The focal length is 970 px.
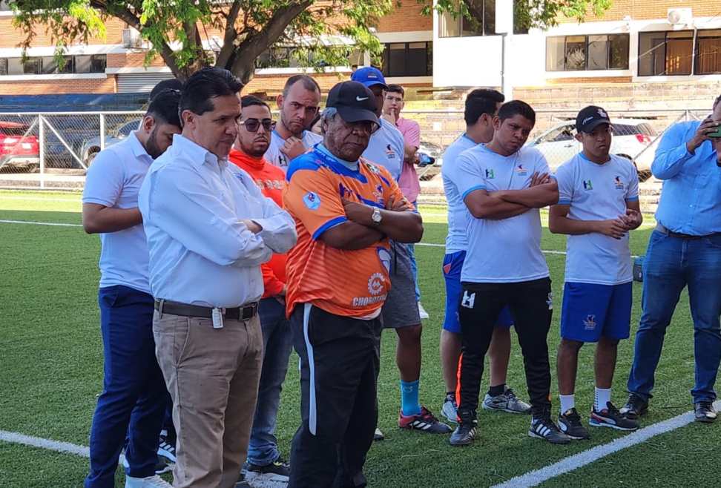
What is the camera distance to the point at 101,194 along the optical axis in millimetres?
4750

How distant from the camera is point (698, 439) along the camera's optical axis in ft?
19.6

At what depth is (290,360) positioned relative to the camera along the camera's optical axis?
8.00 m

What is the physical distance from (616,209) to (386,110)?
1.86m

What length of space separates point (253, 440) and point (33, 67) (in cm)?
4669

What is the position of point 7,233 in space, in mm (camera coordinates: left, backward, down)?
(5827, -16016, -165)

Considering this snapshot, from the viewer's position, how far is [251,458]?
17.7 feet

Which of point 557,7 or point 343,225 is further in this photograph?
point 557,7

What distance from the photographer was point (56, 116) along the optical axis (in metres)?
27.9

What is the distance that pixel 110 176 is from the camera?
15.6 ft

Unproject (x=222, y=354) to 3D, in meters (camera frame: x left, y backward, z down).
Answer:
(0.56, -3.93, 0.45)

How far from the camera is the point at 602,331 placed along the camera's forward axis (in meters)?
6.27

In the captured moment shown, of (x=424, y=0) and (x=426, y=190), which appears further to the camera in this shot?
(x=424, y=0)

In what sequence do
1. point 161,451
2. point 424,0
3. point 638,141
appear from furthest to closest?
point 424,0 > point 638,141 > point 161,451

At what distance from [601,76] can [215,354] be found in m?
36.0

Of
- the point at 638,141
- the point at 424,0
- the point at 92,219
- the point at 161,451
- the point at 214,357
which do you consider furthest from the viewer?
the point at 424,0

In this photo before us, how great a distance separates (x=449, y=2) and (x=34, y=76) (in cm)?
2635

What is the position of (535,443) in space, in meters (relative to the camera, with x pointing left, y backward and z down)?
(-1.06, -5.92, 1.22)

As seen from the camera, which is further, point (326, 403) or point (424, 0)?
point (424, 0)

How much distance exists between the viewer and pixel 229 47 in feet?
98.3

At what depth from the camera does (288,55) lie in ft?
115

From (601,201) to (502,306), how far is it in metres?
1.00

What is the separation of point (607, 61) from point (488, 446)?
112 ft
